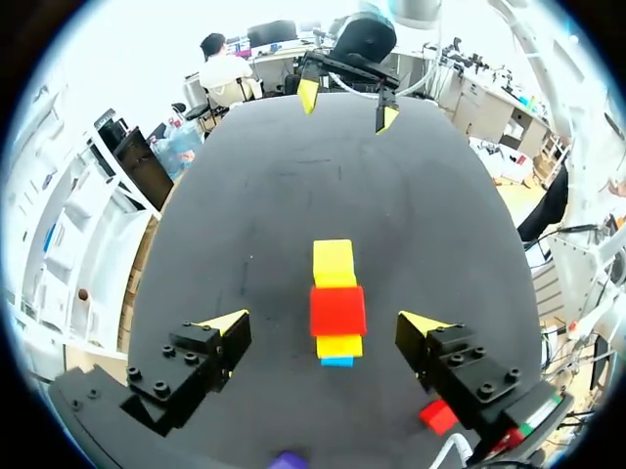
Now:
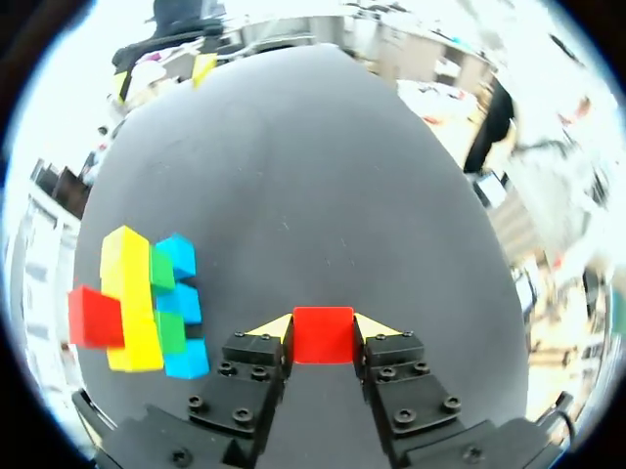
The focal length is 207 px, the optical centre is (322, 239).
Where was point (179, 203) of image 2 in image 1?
[329, 221]
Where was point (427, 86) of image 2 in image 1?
[495, 147]
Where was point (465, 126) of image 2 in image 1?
[521, 191]
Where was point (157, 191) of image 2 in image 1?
[300, 201]
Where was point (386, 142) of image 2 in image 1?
[482, 217]
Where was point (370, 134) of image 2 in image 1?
[472, 208]
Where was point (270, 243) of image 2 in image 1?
[411, 276]
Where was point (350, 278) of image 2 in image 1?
[456, 309]
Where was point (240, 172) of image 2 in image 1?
[386, 213]
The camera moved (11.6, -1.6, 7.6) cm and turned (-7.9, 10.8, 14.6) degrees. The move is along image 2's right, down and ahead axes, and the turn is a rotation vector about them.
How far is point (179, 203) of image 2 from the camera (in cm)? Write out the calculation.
Match in image 1: (329, 221)
Lens distortion: too large to triangulate
Estimated depth ≈ 20.0 cm
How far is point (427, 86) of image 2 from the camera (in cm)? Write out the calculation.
Match in image 1: (495, 147)
Lens distortion: too large to triangulate
Estimated depth ≈ 132.8 cm
